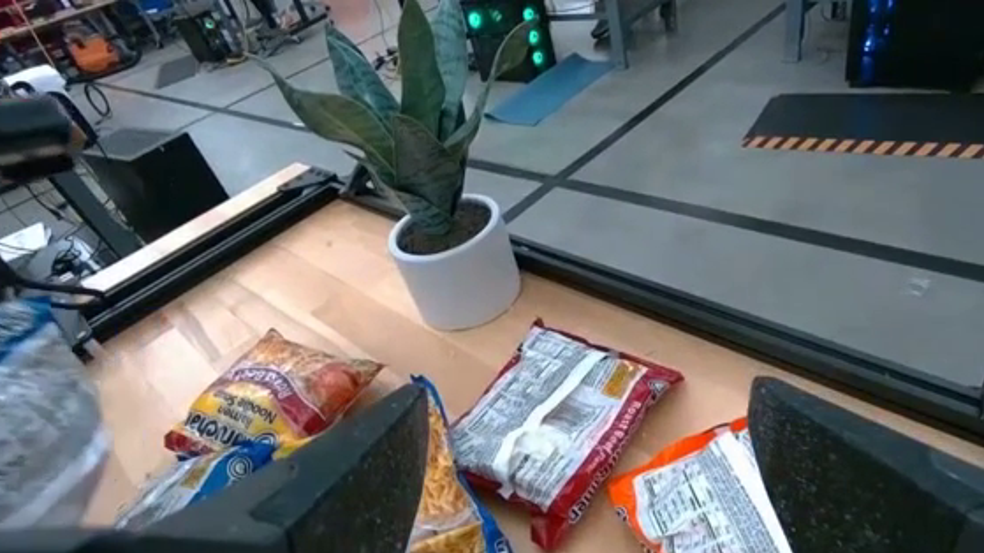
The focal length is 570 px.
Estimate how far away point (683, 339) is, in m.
0.408
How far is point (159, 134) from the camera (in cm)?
240.7
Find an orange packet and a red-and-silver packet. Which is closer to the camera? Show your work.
Orange packet: pixel (713, 513), depth ≈ 25.9 cm
Red-and-silver packet: pixel (555, 423), depth ≈ 33.7 cm
Comparison: 25.9 < 33.7
Closer to the camera: orange packet
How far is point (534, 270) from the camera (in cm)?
50.5
